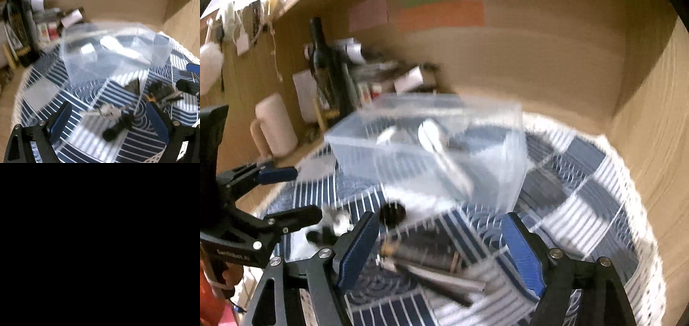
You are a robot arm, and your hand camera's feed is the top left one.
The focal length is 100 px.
| lens-to-spot at pixel column 119, row 137 distance | 134 millimeters. |
| relative depth the spot at pixel column 113, row 92 wrt the spot at pixel column 128, row 145 | 67 millimeters. |
| the spot at pixel column 121, row 68 camera range | 200 millimeters. |
| camera depth of the spot at pixel column 48, row 99 | 174 millimeters. |
| the spot at pixel column 121, row 68 to the spot at pixel column 128, row 145 straight line | 145 millimeters. |
